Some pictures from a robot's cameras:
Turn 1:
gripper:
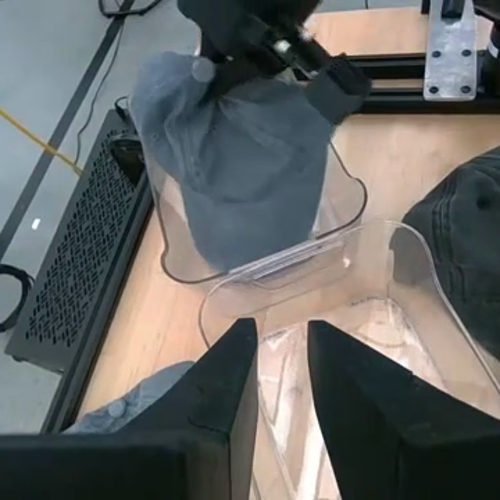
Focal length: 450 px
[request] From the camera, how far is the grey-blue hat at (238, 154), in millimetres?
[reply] Approximately 352mm.
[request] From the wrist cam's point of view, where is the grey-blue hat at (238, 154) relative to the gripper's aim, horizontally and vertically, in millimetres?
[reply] Left by 8mm, up by 9mm.
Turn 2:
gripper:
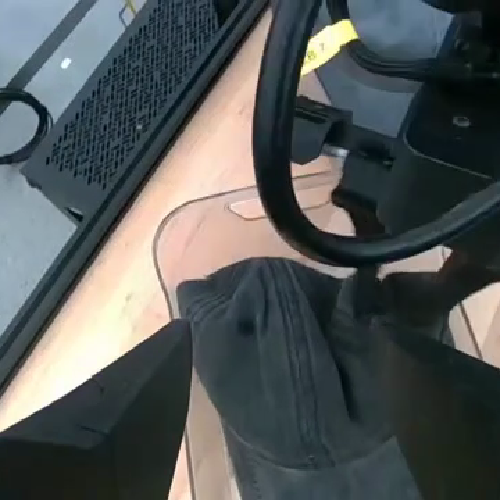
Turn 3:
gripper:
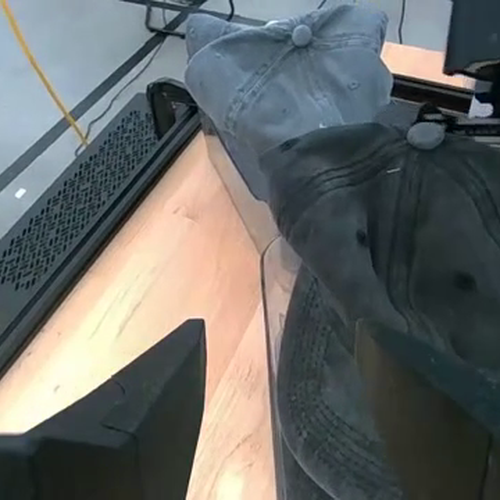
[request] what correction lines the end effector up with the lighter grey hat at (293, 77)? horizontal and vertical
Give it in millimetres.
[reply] Right by 36mm, up by 66mm.
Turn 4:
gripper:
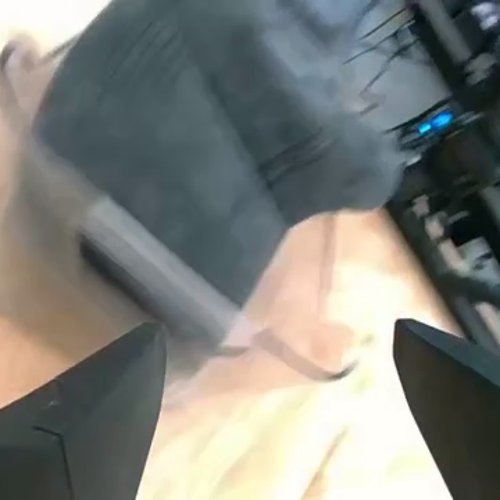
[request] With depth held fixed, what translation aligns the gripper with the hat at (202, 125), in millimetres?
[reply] Left by 24mm, up by 42mm.
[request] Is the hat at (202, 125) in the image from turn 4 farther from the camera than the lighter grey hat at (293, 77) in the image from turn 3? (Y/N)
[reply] N.
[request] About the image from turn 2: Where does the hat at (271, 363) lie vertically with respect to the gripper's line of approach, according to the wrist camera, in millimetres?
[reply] Down by 89mm.
